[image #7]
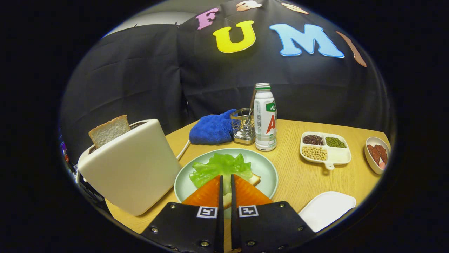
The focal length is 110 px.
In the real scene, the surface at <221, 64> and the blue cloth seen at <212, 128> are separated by 19.2 in, point to point.
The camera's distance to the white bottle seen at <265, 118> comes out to 9.7 in.
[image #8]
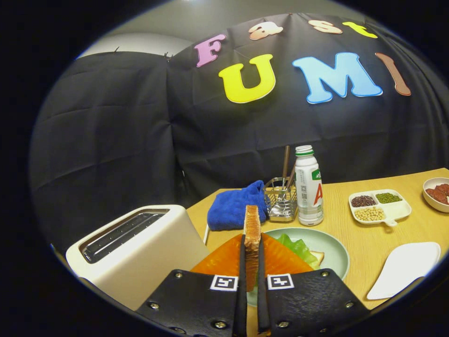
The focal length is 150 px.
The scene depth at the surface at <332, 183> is 18.7 in.
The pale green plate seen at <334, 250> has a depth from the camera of 6.2 in.
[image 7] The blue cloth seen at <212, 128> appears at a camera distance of 14.6 in.
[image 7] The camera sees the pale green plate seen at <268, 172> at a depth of 7.7 in.
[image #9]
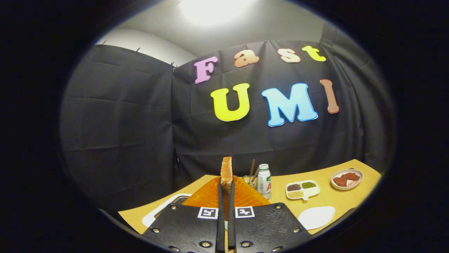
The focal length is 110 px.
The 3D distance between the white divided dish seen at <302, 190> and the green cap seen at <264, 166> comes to 9.4 in.
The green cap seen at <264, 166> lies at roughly 15.2 in from the camera.
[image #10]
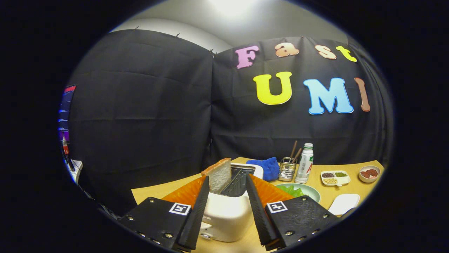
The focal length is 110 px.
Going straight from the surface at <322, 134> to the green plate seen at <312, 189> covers 17.6 in.
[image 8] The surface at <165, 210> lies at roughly 7.1 in from the camera.
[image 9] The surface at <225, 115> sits 31.0 in from the camera.
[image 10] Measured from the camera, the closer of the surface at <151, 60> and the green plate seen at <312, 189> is the green plate seen at <312, 189>.
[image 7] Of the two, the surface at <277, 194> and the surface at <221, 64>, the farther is the surface at <221, 64>.
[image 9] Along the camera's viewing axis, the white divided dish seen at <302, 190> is 13.7 in out.
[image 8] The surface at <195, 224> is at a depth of 16.3 in.
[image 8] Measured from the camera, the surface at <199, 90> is 30.1 in away.
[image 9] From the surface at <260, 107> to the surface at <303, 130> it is 12.6 in.
